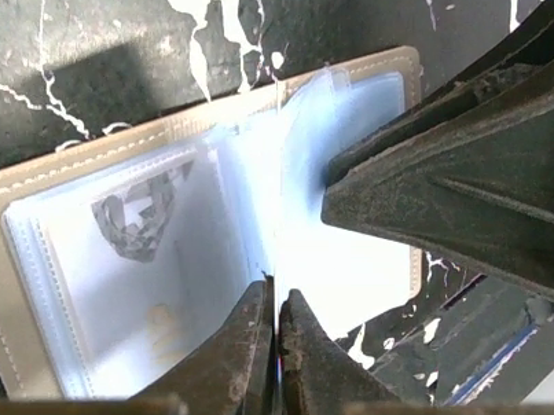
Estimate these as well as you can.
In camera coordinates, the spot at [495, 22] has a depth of 24 cm.
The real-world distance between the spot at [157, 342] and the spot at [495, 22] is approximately 18 cm.
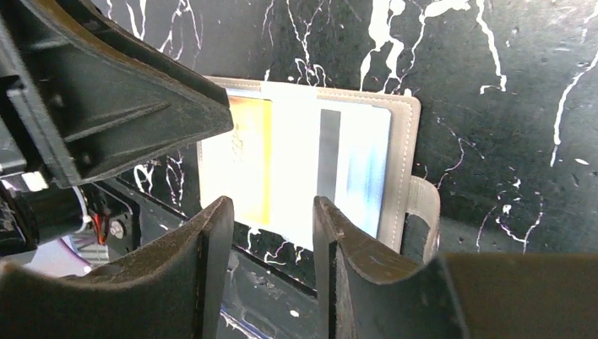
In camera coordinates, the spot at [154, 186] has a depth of 33 cm.
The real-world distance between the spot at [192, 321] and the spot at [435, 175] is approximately 15 cm.
